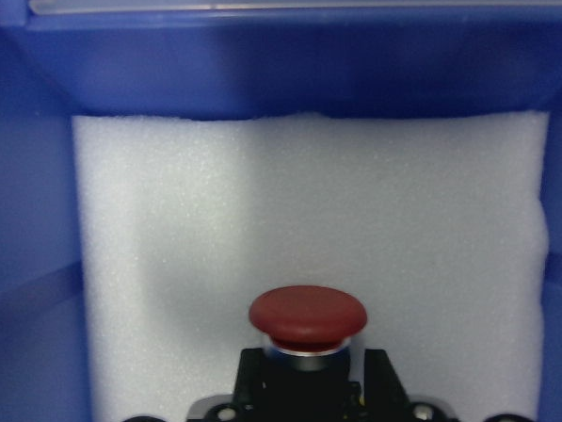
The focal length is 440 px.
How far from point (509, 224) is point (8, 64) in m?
0.18

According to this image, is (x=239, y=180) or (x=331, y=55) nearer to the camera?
(x=331, y=55)

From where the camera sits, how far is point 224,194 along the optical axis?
0.545 feet

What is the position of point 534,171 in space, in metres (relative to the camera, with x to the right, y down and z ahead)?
(0.097, -0.015, 0.165)

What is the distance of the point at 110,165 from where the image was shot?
165 millimetres

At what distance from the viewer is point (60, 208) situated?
0.16 m

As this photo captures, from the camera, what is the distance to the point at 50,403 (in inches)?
5.89

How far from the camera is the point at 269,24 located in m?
0.12

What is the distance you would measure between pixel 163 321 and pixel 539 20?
0.16 m

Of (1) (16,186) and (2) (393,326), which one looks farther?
(2) (393,326)

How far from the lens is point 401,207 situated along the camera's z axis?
16.7cm

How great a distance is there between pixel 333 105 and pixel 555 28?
7.2 cm

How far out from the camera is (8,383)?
0.429 ft

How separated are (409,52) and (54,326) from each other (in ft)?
0.49

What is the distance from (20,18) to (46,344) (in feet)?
0.34

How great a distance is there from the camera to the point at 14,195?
13.4cm

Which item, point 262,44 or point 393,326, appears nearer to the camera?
point 262,44

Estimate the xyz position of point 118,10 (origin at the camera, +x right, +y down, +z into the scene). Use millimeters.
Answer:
(-45, -56, 122)

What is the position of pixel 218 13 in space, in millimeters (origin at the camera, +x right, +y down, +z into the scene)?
(-17, -54, 121)

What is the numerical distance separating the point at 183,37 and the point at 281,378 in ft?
0.36

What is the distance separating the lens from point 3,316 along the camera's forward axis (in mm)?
129
